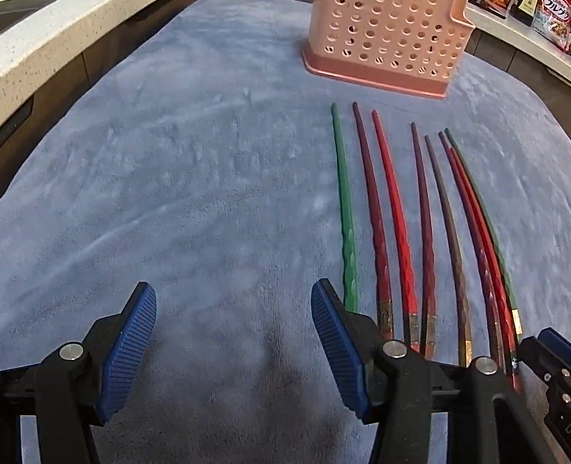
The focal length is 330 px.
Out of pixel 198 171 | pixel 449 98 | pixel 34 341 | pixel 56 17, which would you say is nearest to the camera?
pixel 34 341

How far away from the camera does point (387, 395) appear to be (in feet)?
0.230

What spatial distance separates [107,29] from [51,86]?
0.113 metres

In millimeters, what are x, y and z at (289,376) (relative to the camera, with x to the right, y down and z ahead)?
(4, 76, 164)

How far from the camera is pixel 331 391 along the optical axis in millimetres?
163

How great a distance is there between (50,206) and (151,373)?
0.137 m

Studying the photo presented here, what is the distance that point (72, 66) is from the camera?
0.283m

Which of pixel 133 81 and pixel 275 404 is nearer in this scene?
pixel 275 404

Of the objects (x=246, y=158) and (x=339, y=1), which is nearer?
(x=246, y=158)

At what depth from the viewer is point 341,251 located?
0.692 feet

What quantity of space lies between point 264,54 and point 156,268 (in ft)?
0.914

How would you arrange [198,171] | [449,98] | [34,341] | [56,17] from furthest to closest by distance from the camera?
[449,98] → [56,17] → [198,171] → [34,341]

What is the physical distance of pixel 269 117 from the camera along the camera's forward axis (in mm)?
272

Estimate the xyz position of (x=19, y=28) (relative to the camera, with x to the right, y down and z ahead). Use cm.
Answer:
(-30.3, -23.5, 23.3)

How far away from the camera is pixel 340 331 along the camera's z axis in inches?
3.63

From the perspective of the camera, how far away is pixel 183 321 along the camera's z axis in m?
0.169

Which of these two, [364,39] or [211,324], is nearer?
[211,324]

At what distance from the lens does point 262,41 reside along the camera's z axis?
35.9 centimetres

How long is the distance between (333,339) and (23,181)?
0.798 feet

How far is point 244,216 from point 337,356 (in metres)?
0.135

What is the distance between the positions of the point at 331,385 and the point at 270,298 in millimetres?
61

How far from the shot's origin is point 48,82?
25.0cm

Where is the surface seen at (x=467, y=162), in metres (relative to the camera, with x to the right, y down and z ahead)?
(0.188, -0.064, 0.294)
